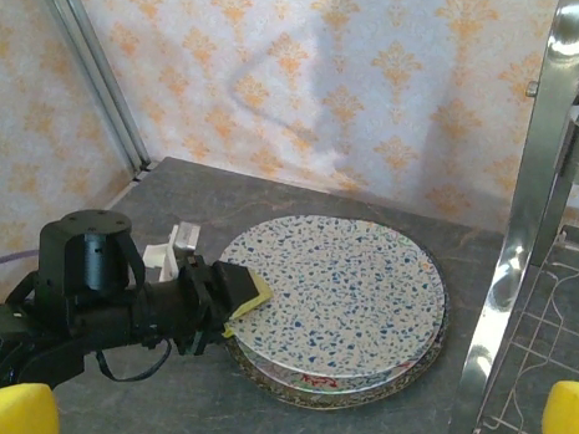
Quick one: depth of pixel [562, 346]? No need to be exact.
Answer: It's 47 centimeters away.
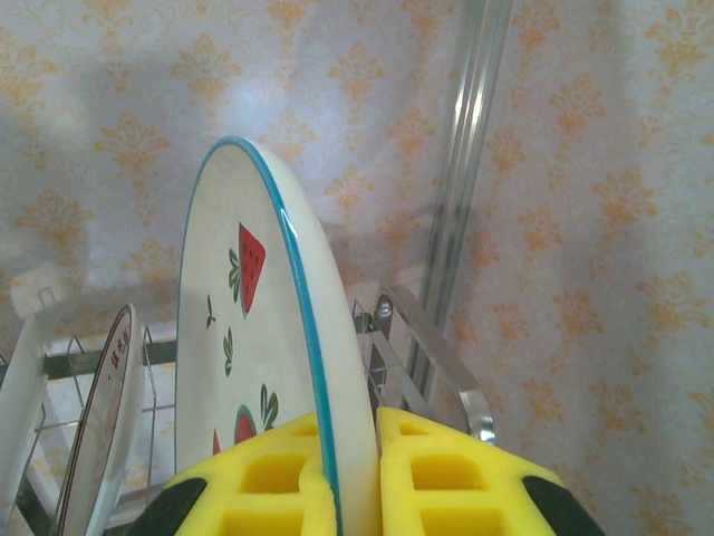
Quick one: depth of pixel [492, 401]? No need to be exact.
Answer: It's 57 centimeters away.
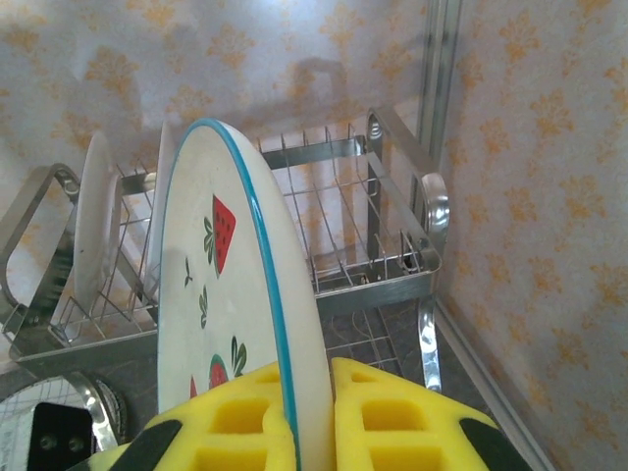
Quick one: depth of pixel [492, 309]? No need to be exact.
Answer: It's 62 centimeters away.
